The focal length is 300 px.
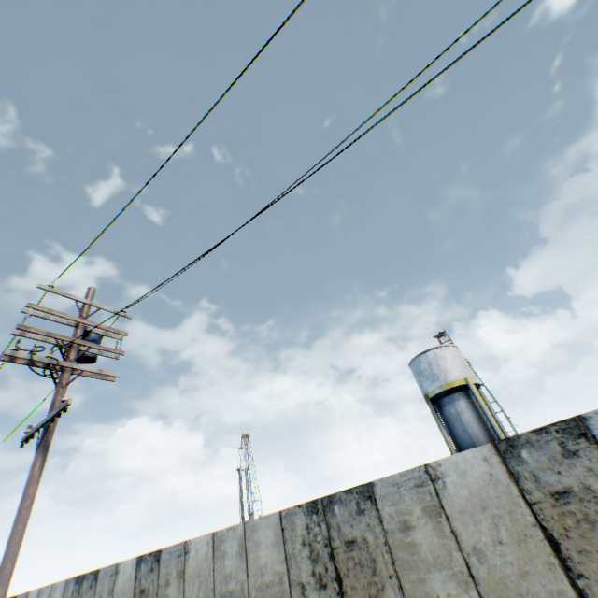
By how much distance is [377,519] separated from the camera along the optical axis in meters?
5.69

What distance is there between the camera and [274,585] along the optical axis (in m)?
6.41

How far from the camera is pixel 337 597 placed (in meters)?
5.58

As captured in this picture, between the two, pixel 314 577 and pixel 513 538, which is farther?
pixel 314 577

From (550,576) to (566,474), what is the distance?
1350 millimetres

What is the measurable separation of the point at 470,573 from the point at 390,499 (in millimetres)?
1469

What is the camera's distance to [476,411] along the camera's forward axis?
20.6 m

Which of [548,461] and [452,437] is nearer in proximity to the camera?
[548,461]

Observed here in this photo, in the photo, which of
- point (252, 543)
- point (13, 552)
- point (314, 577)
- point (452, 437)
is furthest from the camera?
point (452, 437)

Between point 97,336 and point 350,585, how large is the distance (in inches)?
327

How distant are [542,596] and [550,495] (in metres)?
1.27

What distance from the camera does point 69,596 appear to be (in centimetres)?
1084

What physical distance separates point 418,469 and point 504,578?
5.58 feet

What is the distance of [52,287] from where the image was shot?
7.81m

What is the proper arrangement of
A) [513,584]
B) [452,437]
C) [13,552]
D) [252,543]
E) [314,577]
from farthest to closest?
[452,437] → [252,543] → [314,577] → [13,552] → [513,584]

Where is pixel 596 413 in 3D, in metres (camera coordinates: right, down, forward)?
(4.42, 1.70, 4.44)

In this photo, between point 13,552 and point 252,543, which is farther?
point 252,543

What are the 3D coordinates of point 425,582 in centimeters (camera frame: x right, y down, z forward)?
(207, 464, 489)

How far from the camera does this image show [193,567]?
311 inches

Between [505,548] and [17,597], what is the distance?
20225 mm

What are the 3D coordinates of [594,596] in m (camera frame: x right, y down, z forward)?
(3.77, 3.80, 3.82)

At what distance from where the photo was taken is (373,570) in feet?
17.7

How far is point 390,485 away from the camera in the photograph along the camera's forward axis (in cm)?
577
